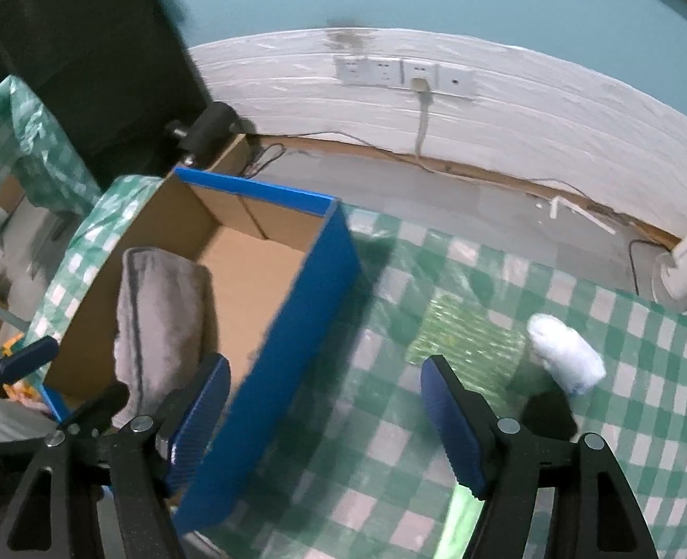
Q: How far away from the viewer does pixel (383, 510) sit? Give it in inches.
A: ~9 inches
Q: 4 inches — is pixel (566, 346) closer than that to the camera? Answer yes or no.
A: No
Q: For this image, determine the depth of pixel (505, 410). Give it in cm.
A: ~26 centimetres
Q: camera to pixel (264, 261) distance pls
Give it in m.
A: ~0.37 metres
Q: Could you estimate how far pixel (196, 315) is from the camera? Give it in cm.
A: ~32 centimetres
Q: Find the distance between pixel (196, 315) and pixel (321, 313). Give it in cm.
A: ~14 centimetres
